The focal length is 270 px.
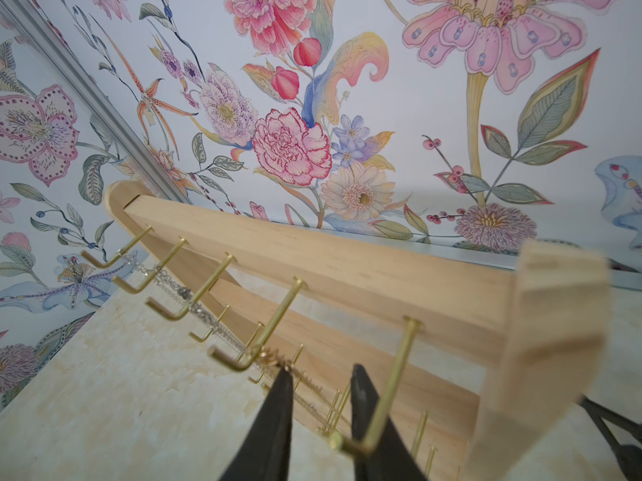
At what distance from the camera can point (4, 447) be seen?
435 millimetres

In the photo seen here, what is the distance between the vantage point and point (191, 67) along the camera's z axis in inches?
15.67

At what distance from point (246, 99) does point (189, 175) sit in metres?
0.331

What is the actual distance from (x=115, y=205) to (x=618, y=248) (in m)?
0.479

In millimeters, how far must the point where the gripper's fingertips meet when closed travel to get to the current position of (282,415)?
23

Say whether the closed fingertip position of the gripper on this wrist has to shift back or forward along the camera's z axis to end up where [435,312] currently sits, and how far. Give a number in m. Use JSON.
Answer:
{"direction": "back", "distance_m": 0.031}

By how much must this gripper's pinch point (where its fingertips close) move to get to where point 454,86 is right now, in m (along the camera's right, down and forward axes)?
(0.130, -0.189, 0.162)

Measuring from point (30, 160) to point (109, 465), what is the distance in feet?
1.733

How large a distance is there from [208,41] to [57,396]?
23.33 inches

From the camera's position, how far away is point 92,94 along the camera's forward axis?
0.553m

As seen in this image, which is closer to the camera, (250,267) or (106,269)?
(250,267)

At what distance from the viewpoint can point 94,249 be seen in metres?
0.617

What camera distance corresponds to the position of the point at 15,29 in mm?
471

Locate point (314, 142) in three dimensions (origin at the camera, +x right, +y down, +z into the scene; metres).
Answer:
(-0.010, -0.135, 0.389)

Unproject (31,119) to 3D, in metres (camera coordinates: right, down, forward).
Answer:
(-0.554, -0.215, 0.503)

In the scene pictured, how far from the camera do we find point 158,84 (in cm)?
46.3

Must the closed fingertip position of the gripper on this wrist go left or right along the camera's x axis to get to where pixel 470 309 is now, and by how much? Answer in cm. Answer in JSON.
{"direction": "right", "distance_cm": 3.4}

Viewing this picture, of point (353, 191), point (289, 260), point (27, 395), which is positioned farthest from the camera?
point (27, 395)

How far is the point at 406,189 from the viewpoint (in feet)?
1.224

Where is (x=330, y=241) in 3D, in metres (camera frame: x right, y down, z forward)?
(0.003, 0.000, 0.091)

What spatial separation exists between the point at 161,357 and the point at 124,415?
7.9 centimetres

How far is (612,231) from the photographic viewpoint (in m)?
0.290

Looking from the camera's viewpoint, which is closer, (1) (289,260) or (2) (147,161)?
(1) (289,260)

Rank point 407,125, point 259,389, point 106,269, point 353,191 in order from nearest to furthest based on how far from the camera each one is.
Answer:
point 407,125 → point 259,389 → point 353,191 → point 106,269

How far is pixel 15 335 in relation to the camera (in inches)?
20.96

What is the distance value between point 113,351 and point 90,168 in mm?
374

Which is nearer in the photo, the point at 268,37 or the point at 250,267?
the point at 250,267
